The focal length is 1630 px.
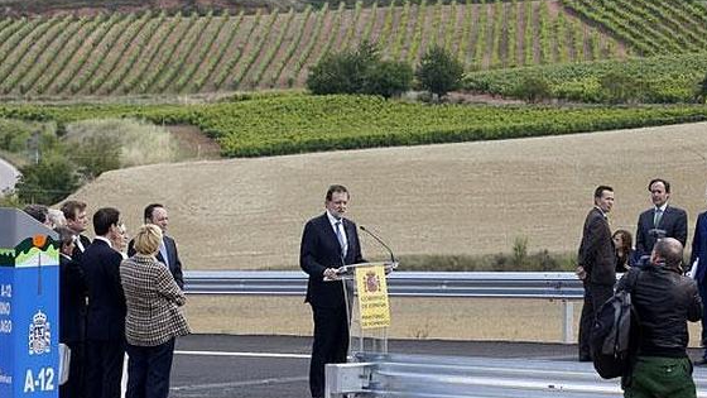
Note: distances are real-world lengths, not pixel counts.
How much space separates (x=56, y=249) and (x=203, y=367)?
24.9ft

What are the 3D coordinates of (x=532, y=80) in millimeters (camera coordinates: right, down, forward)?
(8178, -5433, 74709)

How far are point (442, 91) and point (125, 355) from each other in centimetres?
6237

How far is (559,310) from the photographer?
86.8ft

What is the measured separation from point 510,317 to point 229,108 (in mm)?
50255

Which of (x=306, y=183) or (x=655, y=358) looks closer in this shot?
(x=655, y=358)

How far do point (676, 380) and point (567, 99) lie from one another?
62.8m

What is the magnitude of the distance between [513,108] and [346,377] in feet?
198

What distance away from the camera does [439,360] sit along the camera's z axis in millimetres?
10527

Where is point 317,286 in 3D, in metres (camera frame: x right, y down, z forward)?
(-0.32, 0.78, 14.70)

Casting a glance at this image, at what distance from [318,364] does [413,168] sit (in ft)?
128

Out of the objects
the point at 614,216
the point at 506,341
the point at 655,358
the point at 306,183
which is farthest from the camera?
the point at 306,183

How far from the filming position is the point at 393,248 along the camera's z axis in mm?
42711

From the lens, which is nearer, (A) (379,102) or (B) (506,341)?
(B) (506,341)

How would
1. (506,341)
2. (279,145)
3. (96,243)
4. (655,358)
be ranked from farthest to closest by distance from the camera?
(279,145) → (506,341) → (96,243) → (655,358)

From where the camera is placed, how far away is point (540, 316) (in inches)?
1024

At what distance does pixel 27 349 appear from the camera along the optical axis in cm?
1026

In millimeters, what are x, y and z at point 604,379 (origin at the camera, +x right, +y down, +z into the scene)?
(1541, 1110, 10030)

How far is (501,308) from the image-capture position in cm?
2800

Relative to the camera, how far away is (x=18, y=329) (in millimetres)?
10208

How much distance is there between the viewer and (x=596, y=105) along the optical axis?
228 ft

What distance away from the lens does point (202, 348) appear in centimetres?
2014

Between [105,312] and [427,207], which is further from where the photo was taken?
[427,207]
